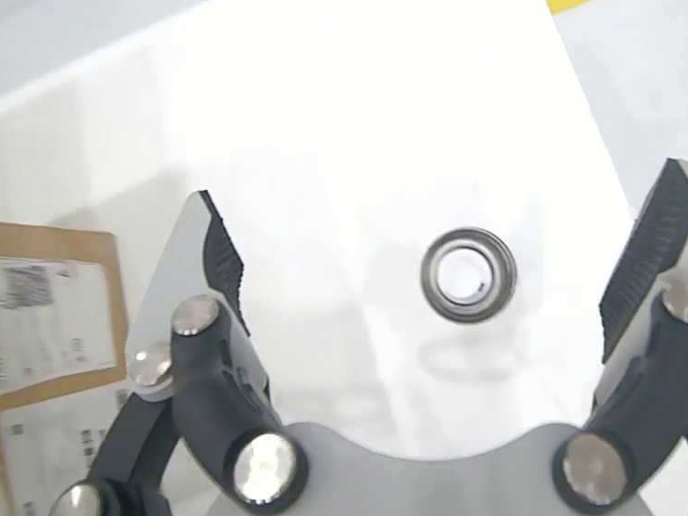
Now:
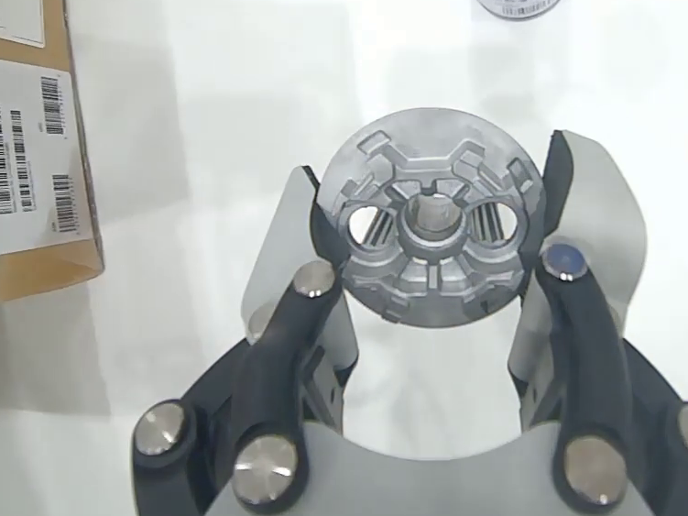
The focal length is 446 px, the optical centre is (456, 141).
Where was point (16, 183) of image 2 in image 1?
hidden
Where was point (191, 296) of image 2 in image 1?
out of view
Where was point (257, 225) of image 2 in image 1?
hidden
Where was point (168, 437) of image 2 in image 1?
on the gripper
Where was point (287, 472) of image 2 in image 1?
on the gripper
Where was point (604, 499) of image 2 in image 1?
on the gripper
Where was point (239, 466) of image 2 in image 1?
on the gripper
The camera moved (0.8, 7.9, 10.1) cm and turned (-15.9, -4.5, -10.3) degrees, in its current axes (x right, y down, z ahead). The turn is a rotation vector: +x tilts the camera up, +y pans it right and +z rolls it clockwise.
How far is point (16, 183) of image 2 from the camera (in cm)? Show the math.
In image 1: hidden, so can't triangulate
Depth by eye ≈ 22.8 cm
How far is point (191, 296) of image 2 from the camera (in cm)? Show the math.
In image 1: out of view, so can't triangulate
Depth by eye ≈ 24.3 cm
